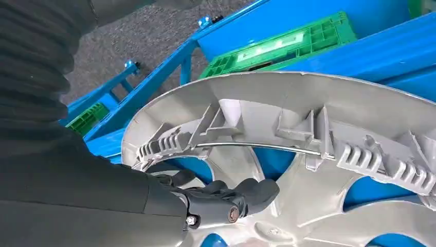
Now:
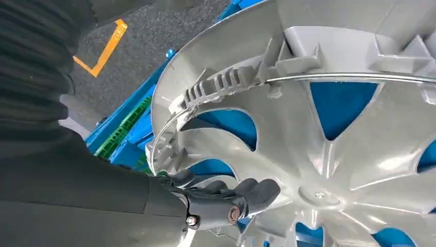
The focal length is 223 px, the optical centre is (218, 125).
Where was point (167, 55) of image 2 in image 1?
[126, 64]
